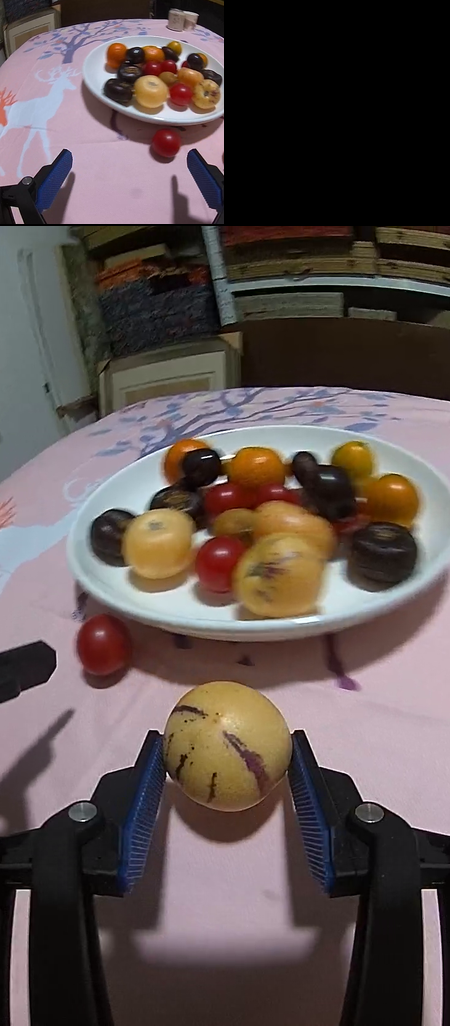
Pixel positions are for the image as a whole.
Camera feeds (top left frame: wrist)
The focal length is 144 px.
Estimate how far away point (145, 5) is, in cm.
107.2
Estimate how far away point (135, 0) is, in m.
1.026
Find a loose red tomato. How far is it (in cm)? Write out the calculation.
Position in the image: (166, 145)
Edge pixels: (161, 156), (171, 129)
Span in the image = √((171 − 161)² + (156 − 129)²) = 29 px
Real span ≈ 3.0 cm
Distance from the camera = focal length × real span ÷ span in the image = 144 × 3.0 ÷ 29 = 14.9 cm
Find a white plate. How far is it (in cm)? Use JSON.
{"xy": [96, 67], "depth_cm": 23.5}
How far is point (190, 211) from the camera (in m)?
0.106
